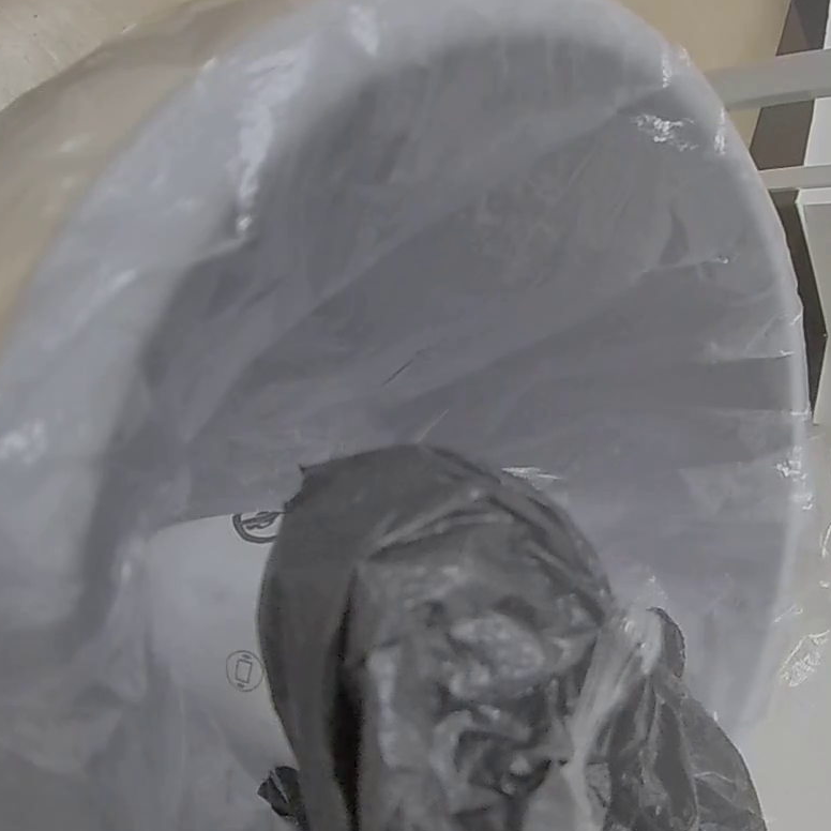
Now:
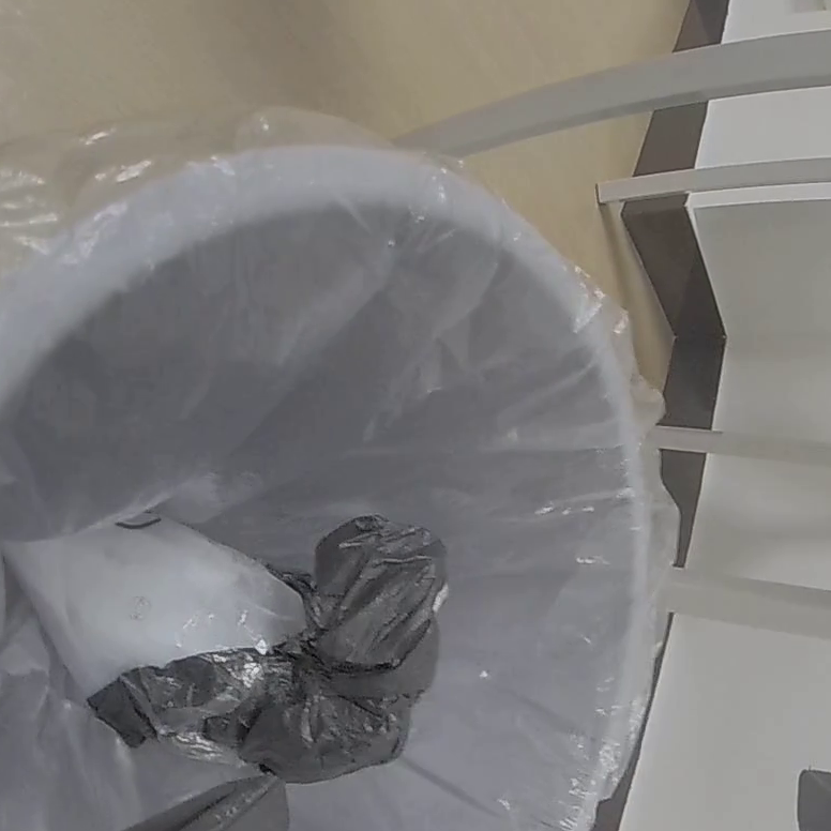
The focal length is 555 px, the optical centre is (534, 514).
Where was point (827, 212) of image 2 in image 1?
out of view
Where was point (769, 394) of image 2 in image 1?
out of view
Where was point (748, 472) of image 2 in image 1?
out of view
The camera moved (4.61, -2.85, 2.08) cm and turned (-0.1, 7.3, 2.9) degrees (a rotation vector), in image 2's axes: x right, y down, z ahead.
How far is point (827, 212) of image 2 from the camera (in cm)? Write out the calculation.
Same point in image 1: out of view, so can't triangulate
Estimated depth ≈ 59.0 cm
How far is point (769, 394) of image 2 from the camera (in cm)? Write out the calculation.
Same point in image 1: out of view, so can't triangulate
Estimated depth ≈ 81.8 cm
